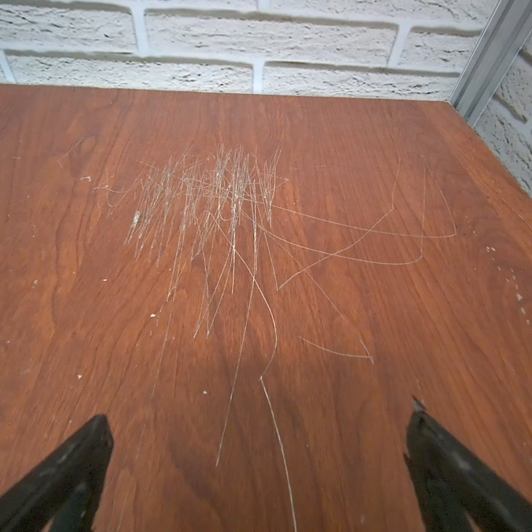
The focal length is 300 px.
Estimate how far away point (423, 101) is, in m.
0.420
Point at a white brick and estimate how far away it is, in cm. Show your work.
Location: (283, 39)
Edge pixels: (148, 33), (391, 45)
Size in the image = √((391 - 148)² + (45 - 33)²) = 243 px
Actual size ≈ 30.9 cm
Depth = focal length × actual size / size in the image = 300 × 30.9 / 243 = 38.1 cm
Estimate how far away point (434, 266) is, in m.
0.243
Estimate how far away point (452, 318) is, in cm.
21.6
